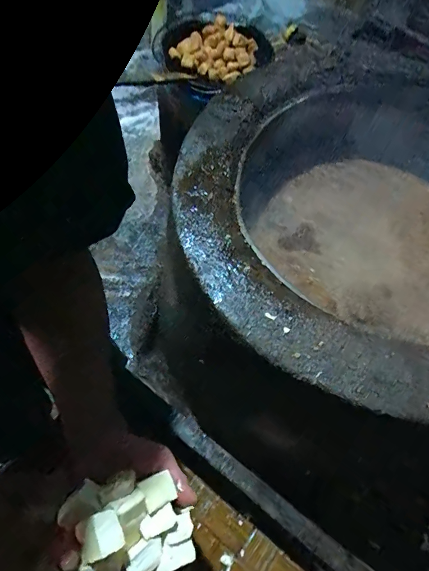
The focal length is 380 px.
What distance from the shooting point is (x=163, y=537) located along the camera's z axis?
359 millimetres

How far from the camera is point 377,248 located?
99.0 centimetres

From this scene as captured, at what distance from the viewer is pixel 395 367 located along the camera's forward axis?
0.630 meters

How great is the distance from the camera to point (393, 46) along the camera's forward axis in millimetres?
1004

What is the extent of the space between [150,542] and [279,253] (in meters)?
0.782

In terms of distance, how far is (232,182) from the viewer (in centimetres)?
83.6

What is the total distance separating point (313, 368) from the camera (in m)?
0.618

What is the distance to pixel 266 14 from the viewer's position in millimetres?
2086

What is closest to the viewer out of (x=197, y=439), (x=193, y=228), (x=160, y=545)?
(x=160, y=545)

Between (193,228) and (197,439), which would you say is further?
(193,228)

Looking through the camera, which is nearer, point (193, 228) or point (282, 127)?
point (193, 228)

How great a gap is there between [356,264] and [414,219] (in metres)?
0.274

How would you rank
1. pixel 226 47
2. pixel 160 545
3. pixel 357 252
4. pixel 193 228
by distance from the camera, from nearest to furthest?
1. pixel 160 545
2. pixel 193 228
3. pixel 357 252
4. pixel 226 47

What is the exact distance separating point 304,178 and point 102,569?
3.463 ft

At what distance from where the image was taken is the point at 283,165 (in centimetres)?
117.2

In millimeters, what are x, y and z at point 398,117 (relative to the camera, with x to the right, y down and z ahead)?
(575, -526, 1175)

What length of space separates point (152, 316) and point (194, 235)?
0.636m

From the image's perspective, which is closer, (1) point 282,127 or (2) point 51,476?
(2) point 51,476

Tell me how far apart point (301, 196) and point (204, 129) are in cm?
37.7

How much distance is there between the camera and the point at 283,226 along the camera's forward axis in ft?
3.493

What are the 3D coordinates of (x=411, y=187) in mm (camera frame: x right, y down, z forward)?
(582, -289, 1109)

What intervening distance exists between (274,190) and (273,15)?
1500 millimetres

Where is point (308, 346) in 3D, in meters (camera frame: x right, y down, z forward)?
(0.159, 0.103, 0.635)
